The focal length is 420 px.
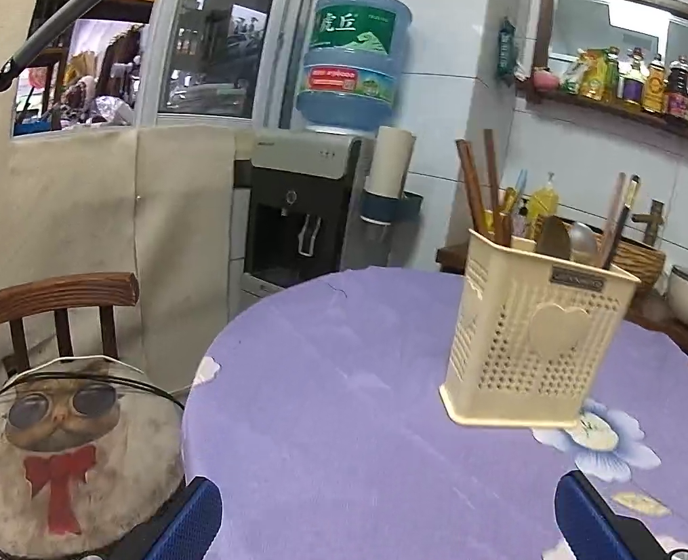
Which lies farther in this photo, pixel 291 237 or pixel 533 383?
pixel 291 237

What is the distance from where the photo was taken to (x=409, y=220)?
1.07 meters

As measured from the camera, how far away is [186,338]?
1090 mm

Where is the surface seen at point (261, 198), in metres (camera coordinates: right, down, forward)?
(-0.221, -0.223, 1.096)

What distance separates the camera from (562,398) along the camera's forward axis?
12.65 inches

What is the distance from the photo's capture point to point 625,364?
47.8cm

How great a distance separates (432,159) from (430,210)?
0.14 meters

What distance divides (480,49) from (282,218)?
2.313ft

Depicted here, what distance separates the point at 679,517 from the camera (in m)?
0.21

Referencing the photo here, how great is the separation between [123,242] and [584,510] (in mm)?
989

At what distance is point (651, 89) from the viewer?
937 mm

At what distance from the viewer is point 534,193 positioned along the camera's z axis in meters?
1.25

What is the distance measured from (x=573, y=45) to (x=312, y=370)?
1.44 meters

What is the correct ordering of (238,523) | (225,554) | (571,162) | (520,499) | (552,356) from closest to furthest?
1. (225,554)
2. (238,523)
3. (520,499)
4. (552,356)
5. (571,162)

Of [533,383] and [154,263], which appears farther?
[154,263]

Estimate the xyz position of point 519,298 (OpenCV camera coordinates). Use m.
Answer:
(0.129, 0.011, 0.289)

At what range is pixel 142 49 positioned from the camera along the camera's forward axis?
81.4 cm

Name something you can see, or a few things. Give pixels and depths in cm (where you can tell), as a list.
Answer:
- cream perforated utensil holder (537, 346): 30.2 cm
- purple floral cloth (391, 512): 22.6 cm
- water dispenser (303, 207)
- cat cushion (66, 444): 36.7 cm
